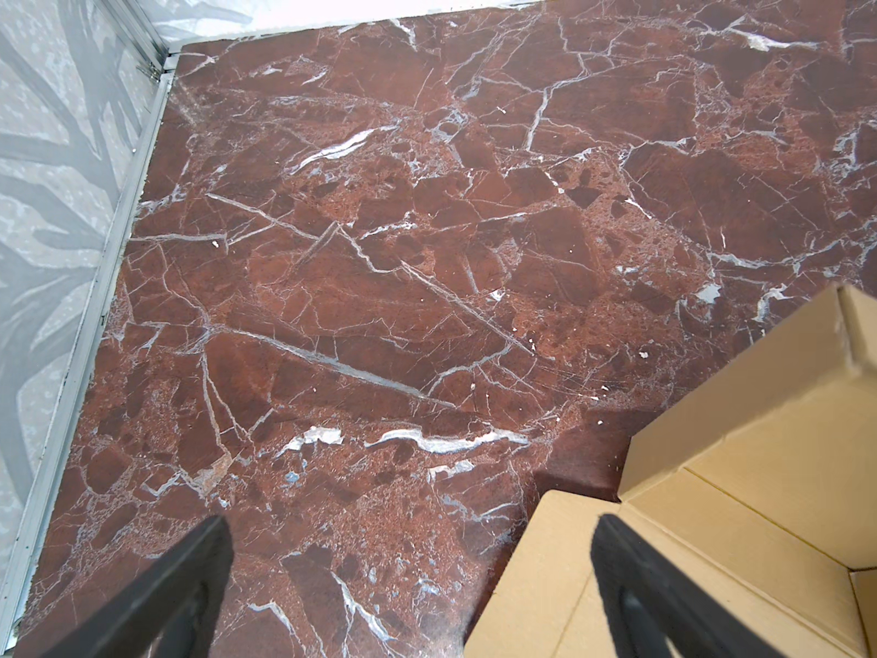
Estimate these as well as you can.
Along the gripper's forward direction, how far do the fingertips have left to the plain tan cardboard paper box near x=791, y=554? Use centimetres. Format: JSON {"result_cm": 8.4}
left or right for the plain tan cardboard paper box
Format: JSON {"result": "right"}
